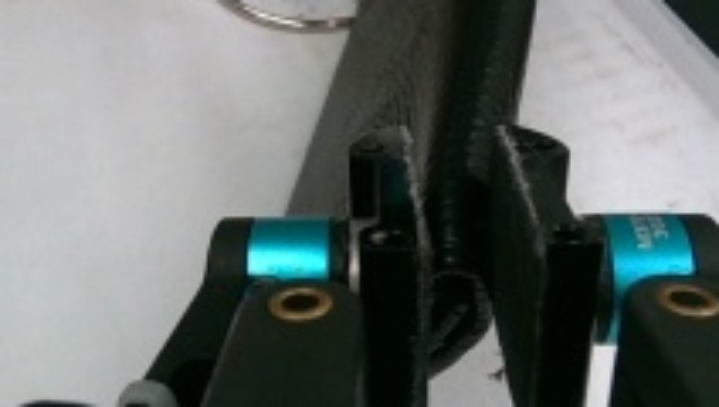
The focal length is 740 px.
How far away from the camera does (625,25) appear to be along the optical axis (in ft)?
0.963

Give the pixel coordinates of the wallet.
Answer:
(445, 62)

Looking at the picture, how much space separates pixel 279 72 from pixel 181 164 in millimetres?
52

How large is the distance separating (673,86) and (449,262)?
20.5 centimetres

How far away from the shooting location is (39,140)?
0.226 meters

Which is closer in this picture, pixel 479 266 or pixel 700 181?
pixel 479 266

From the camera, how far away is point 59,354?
0.181 metres

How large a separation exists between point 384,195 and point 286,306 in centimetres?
2.3

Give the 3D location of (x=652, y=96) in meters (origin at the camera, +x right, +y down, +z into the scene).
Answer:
(0.107, -0.039, 0.265)

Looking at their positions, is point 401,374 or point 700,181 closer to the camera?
point 401,374

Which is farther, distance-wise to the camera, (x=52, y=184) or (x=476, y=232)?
(x=52, y=184)

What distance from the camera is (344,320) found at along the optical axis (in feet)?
0.231

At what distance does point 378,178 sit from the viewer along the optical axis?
0.093 metres

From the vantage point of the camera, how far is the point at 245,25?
27.2cm

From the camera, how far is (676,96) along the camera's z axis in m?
0.267

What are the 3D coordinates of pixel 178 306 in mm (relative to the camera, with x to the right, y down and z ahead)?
(-47, 27, 192)

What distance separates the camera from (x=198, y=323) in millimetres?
81

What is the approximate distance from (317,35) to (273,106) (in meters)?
0.041
